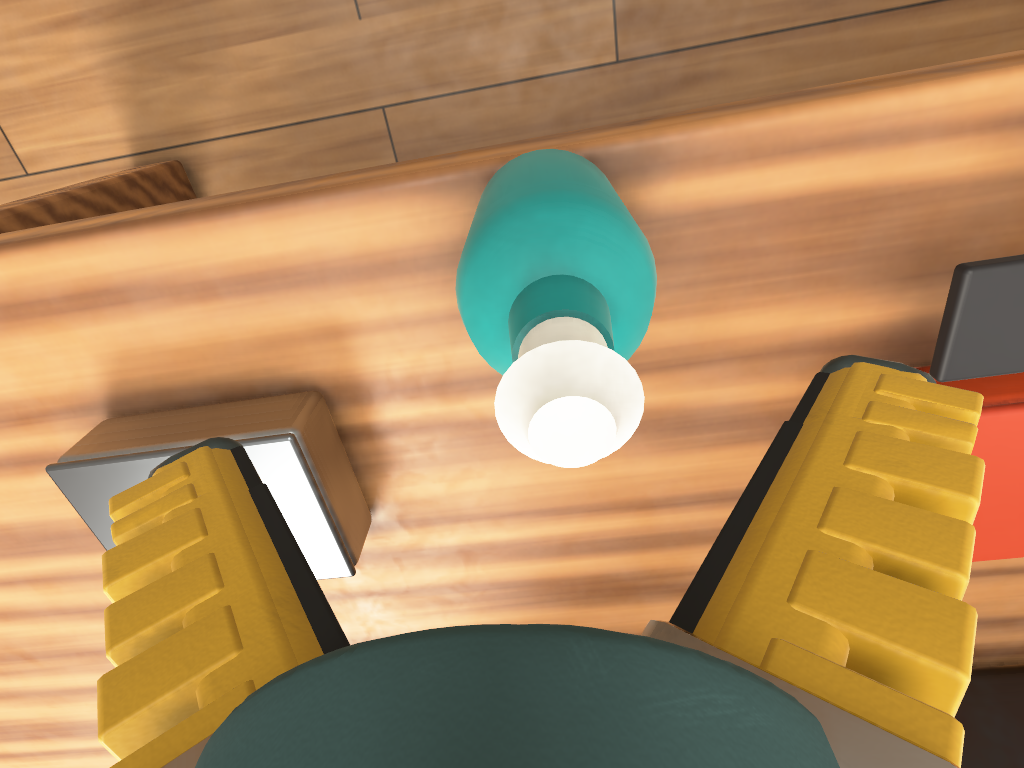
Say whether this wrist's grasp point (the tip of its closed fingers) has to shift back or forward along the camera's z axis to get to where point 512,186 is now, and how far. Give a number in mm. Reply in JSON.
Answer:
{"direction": "forward", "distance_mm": 106}

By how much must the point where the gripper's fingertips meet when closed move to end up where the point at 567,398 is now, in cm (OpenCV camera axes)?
(1.1, -1.2, 1.5)

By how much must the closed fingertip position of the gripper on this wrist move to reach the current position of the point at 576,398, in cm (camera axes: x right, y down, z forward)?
(1.3, -1.2, 1.5)

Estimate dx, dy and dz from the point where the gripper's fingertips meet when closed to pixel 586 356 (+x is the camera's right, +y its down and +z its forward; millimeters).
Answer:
(16, -23, 20)

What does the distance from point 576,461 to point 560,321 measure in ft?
0.142

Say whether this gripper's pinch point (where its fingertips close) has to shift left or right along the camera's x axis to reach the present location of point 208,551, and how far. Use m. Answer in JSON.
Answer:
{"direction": "left", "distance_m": 0.049}

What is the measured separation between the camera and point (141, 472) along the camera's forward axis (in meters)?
0.331

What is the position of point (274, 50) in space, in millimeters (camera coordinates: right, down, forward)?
(-398, -558, 923)

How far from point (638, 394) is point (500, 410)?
0.120ft

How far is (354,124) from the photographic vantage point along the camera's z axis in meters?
0.978

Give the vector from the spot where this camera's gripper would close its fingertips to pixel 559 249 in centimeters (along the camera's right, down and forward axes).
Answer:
(1.3, -6.1, 6.9)

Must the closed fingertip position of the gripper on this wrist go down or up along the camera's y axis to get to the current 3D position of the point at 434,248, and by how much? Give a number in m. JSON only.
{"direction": "up", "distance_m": 0.093}

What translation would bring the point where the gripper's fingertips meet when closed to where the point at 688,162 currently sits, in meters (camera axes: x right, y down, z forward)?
(0.089, -0.131, 0.170)

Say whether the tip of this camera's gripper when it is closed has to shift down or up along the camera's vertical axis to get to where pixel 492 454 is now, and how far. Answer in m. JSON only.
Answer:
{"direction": "down", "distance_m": 0.034}

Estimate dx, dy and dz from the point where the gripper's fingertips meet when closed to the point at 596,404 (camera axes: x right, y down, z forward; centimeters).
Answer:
(1.8, -1.1, 1.6)

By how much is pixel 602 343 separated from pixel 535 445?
0.040m

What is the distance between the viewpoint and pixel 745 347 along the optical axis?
0.341 meters

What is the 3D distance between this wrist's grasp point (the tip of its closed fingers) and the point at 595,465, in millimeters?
283

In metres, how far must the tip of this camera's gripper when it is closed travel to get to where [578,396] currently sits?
0.024

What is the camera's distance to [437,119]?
0.970 m
